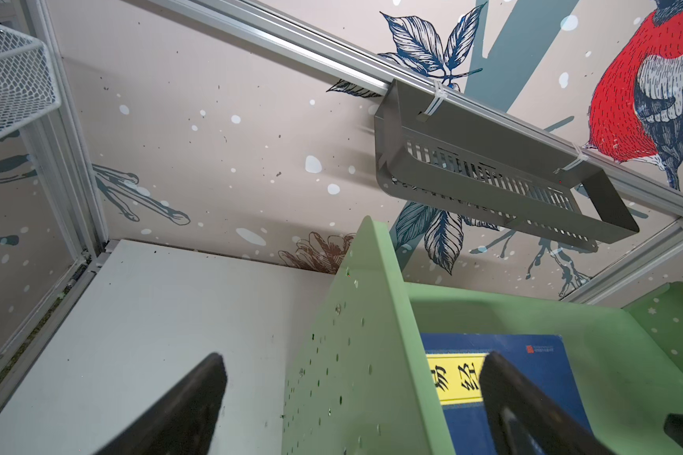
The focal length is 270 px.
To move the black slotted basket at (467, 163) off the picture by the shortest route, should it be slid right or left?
Right.
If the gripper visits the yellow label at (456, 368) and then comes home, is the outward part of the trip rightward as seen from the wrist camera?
Yes.
